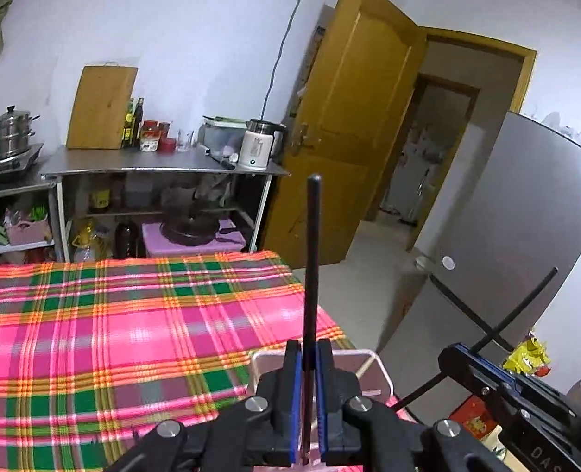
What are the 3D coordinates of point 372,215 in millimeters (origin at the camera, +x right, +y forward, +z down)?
(1003, 3412, -270)

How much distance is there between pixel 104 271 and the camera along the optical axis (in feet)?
1.597

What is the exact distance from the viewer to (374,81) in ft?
4.978

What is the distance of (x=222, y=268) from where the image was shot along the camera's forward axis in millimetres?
616

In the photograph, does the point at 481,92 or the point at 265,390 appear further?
the point at 481,92

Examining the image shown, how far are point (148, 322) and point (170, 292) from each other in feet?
0.299

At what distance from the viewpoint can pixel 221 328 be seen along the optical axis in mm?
455

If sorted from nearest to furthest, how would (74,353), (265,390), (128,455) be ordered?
1. (128,455)
2. (265,390)
3. (74,353)

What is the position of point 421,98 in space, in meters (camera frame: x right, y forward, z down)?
(1.542, 2.935, -1.734)

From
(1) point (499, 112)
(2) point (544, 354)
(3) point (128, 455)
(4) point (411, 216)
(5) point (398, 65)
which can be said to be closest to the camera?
(3) point (128, 455)

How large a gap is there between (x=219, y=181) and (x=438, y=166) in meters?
3.275

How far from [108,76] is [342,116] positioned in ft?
4.292

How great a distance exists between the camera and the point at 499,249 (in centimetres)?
83.2

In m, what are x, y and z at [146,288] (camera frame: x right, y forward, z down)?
(-0.274, 0.486, 0.092)

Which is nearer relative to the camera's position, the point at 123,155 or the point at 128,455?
the point at 128,455

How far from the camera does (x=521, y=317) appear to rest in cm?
74.5

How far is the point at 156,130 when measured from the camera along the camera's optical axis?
1.323m

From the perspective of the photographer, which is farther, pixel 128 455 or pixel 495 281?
pixel 495 281

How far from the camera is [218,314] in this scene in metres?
0.485

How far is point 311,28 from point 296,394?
77.72 inches

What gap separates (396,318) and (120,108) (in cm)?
211.6

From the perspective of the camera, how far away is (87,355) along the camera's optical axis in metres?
0.314

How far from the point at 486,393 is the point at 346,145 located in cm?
172.1
